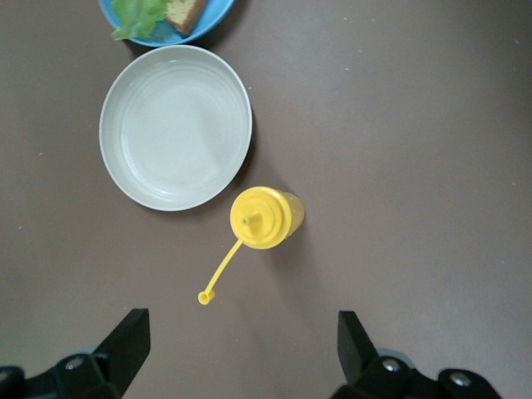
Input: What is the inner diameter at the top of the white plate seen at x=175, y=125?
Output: Approx. 19 cm
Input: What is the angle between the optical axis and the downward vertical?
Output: Approx. 13 deg
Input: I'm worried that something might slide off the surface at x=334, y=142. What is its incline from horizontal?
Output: Approx. 0 deg
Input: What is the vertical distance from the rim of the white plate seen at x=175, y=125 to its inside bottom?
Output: Approx. 2 cm
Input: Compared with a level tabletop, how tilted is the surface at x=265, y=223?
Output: Approx. 7 deg
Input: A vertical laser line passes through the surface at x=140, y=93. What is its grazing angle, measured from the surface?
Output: Approx. 75 deg
